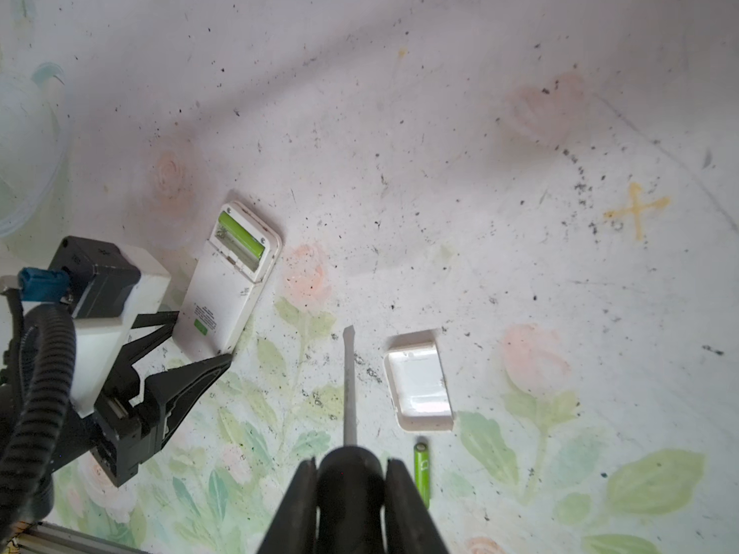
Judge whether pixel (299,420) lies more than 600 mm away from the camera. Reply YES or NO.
NO
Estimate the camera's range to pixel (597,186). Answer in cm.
18.1 cm
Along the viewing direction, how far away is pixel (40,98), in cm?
32.8 cm
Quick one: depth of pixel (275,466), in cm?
28.8 cm
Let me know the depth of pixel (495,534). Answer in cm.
22.7 cm
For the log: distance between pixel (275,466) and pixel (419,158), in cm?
26.4 cm
